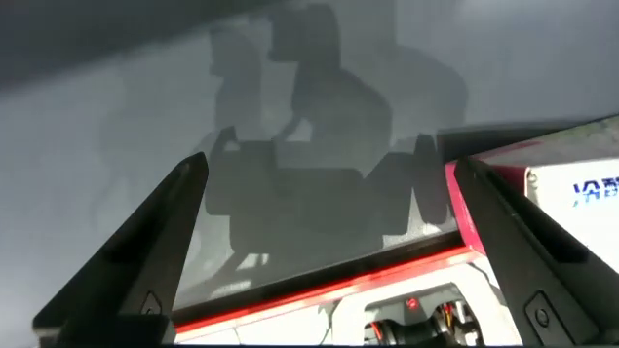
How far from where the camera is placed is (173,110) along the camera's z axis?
6.70 inches

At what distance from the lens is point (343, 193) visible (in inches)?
6.53

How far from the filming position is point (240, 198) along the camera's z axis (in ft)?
0.550

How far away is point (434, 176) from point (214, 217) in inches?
4.55

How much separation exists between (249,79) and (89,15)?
9.3 centimetres

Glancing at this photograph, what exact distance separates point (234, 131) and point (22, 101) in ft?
0.378

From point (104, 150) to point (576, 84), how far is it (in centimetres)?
24.3

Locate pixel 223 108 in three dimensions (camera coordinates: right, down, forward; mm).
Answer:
(-45, -34, 169)

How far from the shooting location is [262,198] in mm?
167

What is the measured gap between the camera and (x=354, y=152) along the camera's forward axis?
16.6cm

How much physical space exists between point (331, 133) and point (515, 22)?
0.349 feet

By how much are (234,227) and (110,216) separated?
0.218 ft

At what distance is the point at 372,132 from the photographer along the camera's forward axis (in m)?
0.166

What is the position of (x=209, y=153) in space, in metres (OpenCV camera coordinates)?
(-0.052, -0.011, 0.169)

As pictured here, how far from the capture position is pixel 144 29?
0.171 meters

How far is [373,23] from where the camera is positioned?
167 mm

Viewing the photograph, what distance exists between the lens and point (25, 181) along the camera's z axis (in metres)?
0.172

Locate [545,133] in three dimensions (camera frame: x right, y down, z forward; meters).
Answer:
(0.120, -0.021, 0.162)
